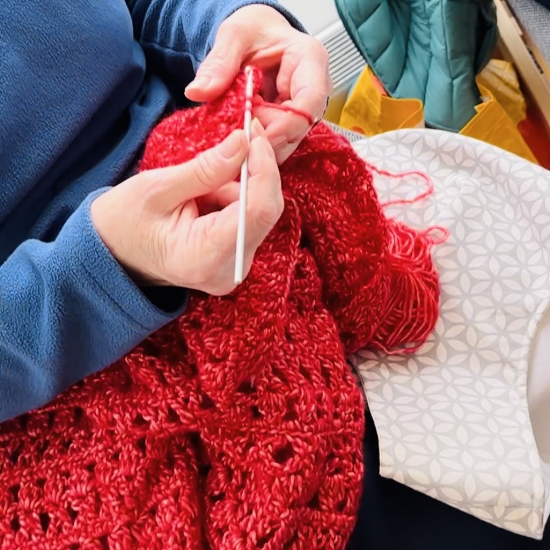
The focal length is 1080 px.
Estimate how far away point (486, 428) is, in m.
1.011
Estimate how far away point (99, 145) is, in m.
1.073
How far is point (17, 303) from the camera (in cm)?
89.0
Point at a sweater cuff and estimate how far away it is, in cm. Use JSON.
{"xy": [116, 275], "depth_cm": 86.6}
